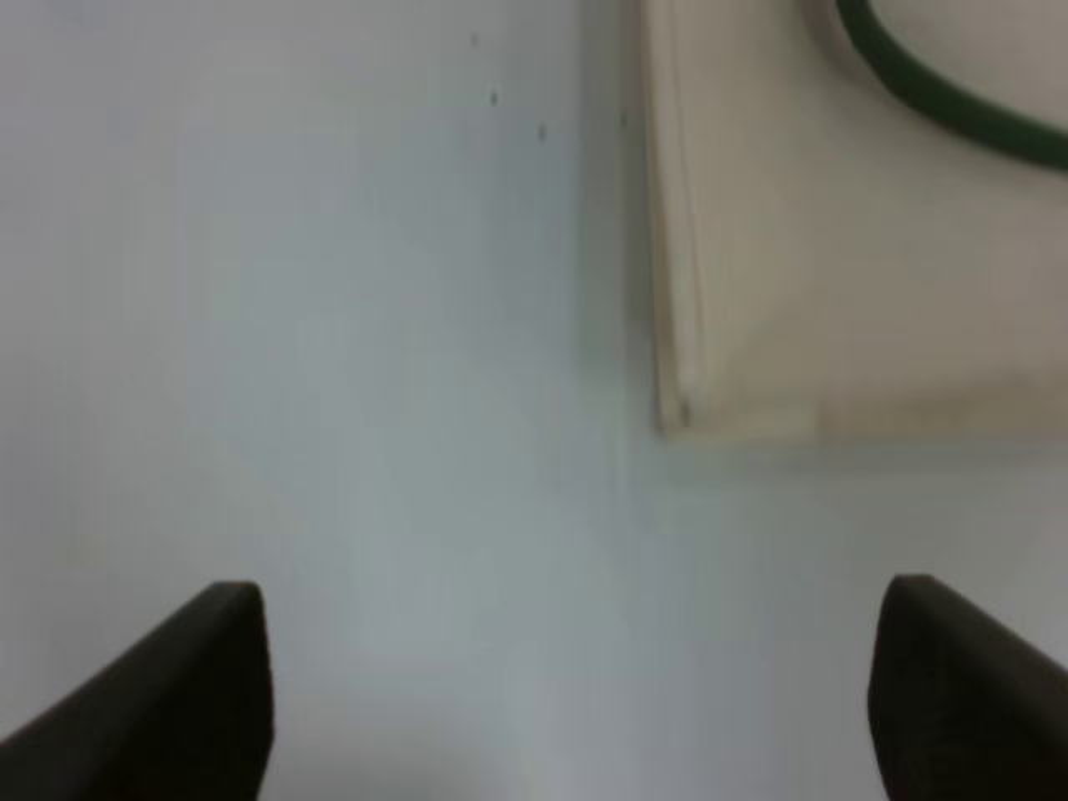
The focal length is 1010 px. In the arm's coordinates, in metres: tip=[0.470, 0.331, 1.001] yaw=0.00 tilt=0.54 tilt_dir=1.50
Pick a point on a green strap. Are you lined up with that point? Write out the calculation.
Green strap: pixel (952, 109)
Going straight down, the gripper lands at: (522, 574)
Offset right in the image ≈ 0.160 m
Offset up in the image ≈ 0.170 m
Image right, in the arm's axes = (cos(yaw), sin(yaw)) = (cos(0.00), sin(0.00)) = (1.000, 0.000)
Image up, in the arm's axes = (-sin(yaw), cos(yaw)) = (0.000, 1.000)
Move = offset right * image right + offset up * image up = 0.160 * (1.000, 0.000) + 0.170 * (0.000, 1.000) = (0.160, 0.170) m
Goal = tip + move = (0.470, 0.331) + (0.160, 0.170) = (0.630, 0.501) m
Distance to move = sqrt(0.160^2 + 0.170^2) = 0.233 m
Lined up (within 0.02 m)? 0.233 >= 0.02, so no
